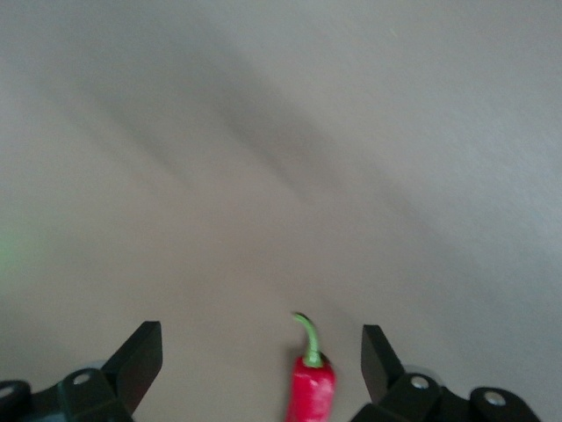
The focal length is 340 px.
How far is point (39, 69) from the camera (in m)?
0.301
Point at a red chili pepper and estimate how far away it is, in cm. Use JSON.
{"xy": [311, 391], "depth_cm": 31.2}
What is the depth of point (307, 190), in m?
0.281
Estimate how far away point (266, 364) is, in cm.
35.7
